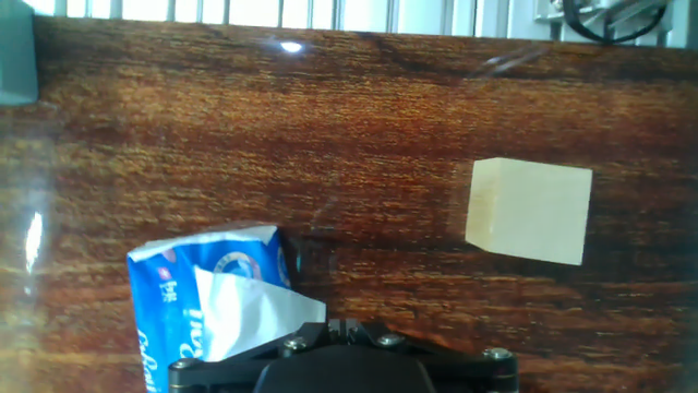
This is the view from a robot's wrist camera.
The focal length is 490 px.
Give the depth of the spot at pixel column 298, row 264 relative to the camera.
A) 53.0 centimeters B) 17.0 centimeters C) 24.8 centimeters D) 36.2 centimeters

D

How much distance lies between the spot at pixel column 597, row 348 and the spot at pixel column 491, row 23, point to point?
A) 13.5 centimeters B) 25.3 centimeters

B

Work out how far the spot at pixel column 112, row 286 is from the camera's viewpoint.
A) 18.4 centimeters B) 70.3 centimeters C) 36.0 centimeters D) 9.4 centimeters

C

